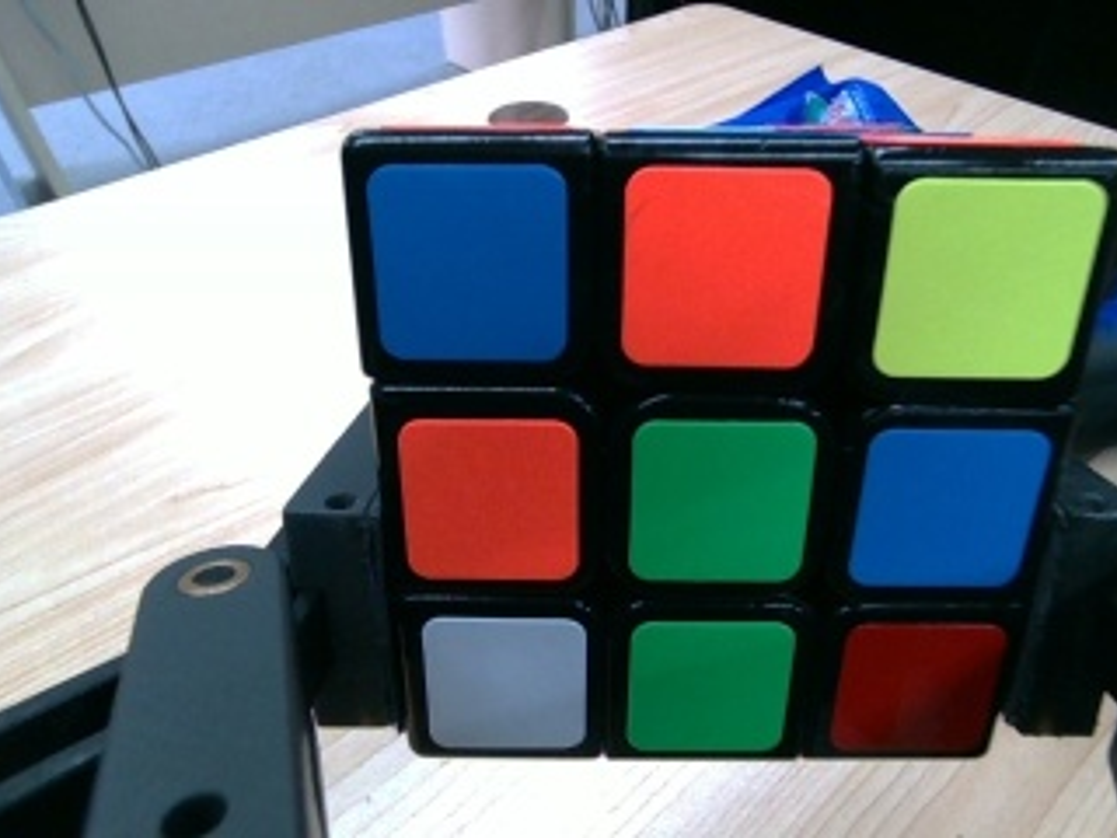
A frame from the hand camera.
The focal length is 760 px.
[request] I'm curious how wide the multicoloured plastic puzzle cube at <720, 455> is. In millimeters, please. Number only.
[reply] 62
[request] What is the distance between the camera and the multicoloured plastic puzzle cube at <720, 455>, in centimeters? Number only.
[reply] 6.8
